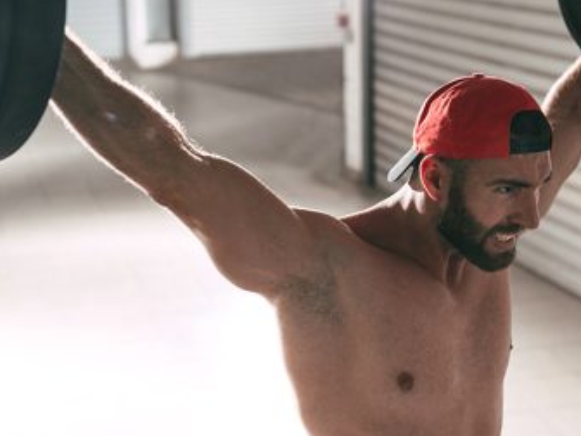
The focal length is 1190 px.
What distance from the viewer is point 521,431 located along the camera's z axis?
4.50 metres

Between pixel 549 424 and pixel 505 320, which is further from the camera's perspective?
pixel 549 424

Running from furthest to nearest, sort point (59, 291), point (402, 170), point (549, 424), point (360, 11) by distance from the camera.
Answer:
point (360, 11)
point (59, 291)
point (549, 424)
point (402, 170)

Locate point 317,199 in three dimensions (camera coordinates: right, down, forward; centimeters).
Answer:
(19, -13, 819)

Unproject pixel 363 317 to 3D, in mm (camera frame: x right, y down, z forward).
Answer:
(125, 170, 2026)

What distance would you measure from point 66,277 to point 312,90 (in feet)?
24.2

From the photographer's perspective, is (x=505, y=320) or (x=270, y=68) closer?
(x=505, y=320)

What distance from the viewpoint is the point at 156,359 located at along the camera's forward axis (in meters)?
5.30

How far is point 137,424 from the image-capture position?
4.62m

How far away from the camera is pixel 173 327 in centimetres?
571

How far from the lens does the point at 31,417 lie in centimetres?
469

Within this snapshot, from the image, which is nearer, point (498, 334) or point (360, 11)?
point (498, 334)

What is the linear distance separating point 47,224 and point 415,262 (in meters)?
5.82

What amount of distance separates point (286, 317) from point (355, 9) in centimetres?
667

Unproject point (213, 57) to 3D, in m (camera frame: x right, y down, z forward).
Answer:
(-1.05, -2.18, 16.14)

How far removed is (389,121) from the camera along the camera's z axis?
8260 millimetres

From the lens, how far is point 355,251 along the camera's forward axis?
2057mm

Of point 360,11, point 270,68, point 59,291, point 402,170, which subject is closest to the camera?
point 402,170

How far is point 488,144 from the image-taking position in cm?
194

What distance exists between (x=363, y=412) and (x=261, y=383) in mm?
2986

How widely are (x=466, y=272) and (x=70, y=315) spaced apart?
4.00 metres

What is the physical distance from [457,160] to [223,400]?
3.01 metres

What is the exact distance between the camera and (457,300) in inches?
84.2
